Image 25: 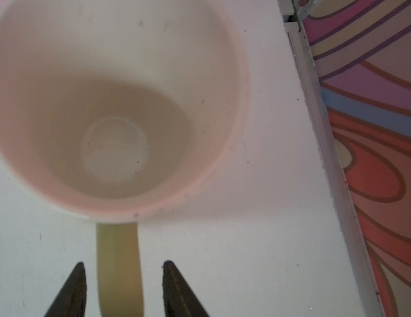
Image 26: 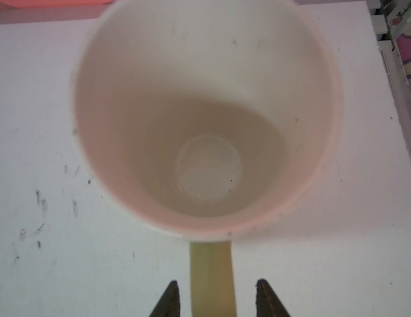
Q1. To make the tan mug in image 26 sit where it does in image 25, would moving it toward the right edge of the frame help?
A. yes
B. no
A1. B

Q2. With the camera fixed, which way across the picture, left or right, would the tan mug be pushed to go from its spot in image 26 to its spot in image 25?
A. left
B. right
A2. A

